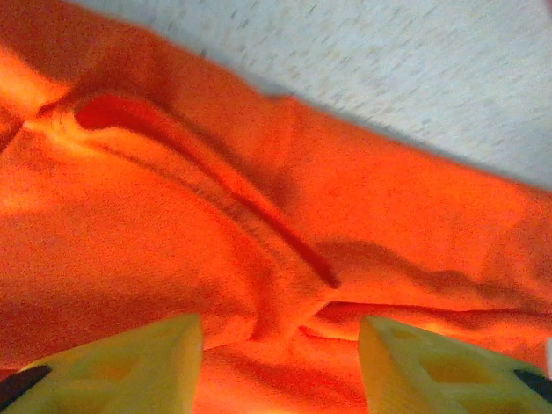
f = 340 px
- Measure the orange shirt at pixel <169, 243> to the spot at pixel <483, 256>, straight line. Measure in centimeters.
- 27.1 cm
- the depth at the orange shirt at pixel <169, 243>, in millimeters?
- 163 mm
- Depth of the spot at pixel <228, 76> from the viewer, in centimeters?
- 17.4 cm
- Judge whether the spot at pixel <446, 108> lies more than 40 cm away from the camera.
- no
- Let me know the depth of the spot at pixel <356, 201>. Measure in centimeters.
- 22.3 cm
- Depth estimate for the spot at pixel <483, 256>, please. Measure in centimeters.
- 29.9 cm
